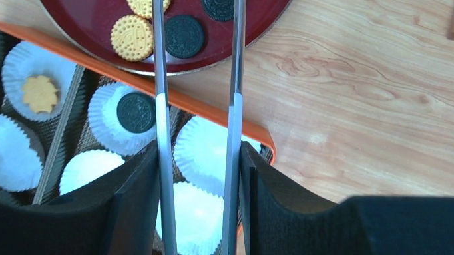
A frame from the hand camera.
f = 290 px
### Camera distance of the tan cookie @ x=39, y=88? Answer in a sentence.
In this image, the depth of the tan cookie @ x=39, y=88 is roughly 32.0 cm.

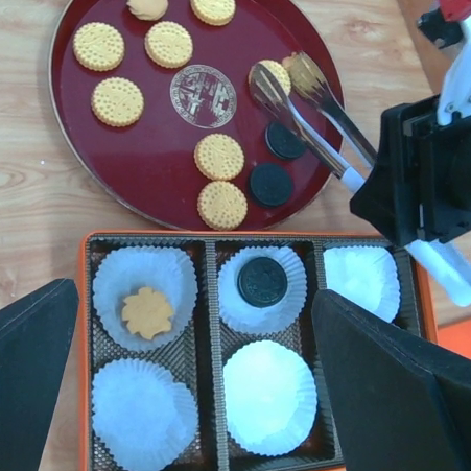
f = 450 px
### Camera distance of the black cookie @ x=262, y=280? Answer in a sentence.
In this image, the depth of the black cookie @ x=262, y=280 is roughly 42.0 cm.

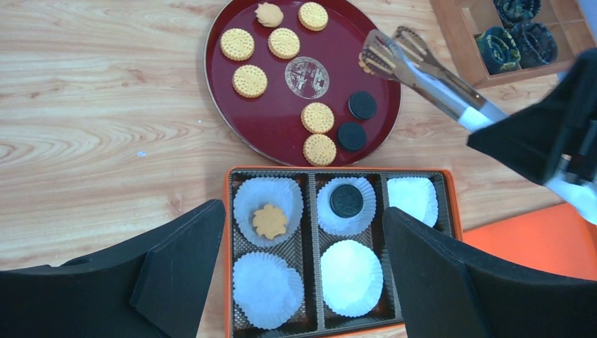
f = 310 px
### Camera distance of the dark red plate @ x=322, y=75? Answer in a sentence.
In this image, the depth of the dark red plate @ x=322, y=75 is roughly 47.1 cm.

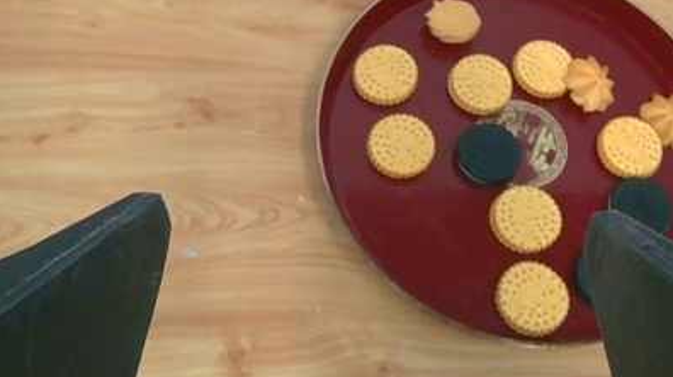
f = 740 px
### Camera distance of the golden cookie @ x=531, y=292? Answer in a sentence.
In this image, the depth of the golden cookie @ x=531, y=292 is roughly 48.2 cm.

